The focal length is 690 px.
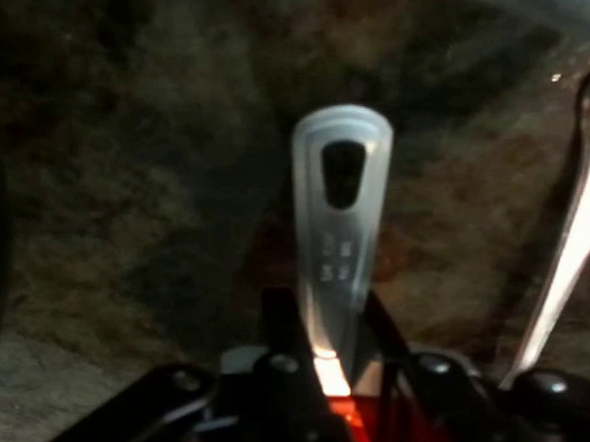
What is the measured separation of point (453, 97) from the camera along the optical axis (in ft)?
0.498

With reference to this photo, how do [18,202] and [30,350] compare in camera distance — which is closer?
[18,202]

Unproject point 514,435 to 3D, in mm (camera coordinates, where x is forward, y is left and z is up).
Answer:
(103, -31, -31)

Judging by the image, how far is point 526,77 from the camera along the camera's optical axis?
0.148 meters

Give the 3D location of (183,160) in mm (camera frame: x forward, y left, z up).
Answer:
(167, 27, 15)

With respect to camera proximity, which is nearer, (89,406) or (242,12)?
(242,12)

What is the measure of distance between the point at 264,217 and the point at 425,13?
0.062m

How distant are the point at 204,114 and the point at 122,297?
7.2 centimetres

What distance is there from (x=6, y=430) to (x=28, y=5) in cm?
18.9

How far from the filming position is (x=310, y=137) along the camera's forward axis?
0.152 meters

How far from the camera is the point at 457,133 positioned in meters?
0.157

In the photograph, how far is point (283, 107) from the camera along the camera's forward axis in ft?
0.511

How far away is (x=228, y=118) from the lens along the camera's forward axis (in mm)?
159

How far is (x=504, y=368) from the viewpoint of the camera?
20.6 cm

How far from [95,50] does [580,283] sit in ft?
0.424

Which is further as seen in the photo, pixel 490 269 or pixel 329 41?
pixel 490 269

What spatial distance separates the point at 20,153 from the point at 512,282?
12.9 cm

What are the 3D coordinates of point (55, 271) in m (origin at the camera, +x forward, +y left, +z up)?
(0.198, 0.071, -0.015)

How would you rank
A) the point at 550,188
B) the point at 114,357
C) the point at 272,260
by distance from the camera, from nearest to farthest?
the point at 550,188, the point at 272,260, the point at 114,357

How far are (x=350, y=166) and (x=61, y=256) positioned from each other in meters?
0.091

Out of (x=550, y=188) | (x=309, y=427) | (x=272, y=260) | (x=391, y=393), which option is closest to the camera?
(x=309, y=427)

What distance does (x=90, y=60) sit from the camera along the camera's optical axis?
0.152 m

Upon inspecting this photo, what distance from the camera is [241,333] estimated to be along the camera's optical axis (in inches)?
8.18
